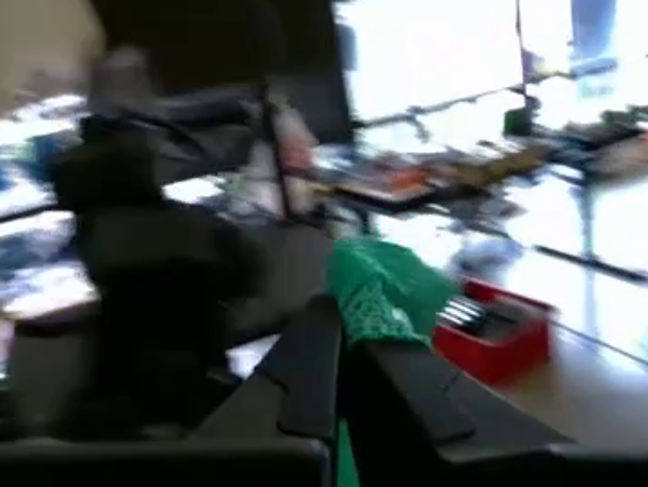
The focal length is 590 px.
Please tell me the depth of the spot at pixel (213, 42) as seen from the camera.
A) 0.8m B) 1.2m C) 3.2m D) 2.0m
C) 3.2m

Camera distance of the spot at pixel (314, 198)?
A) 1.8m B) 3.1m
B) 3.1m

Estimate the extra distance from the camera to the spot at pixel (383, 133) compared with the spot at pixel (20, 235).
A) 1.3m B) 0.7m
B) 0.7m

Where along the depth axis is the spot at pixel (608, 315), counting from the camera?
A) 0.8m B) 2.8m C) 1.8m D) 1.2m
B) 2.8m

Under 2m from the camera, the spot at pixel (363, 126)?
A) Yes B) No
B) No

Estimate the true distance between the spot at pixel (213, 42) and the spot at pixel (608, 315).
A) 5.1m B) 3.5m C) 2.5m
C) 2.5m

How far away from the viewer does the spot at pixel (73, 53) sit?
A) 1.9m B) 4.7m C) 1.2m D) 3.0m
D) 3.0m

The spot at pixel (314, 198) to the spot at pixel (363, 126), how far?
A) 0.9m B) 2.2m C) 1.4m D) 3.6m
A) 0.9m

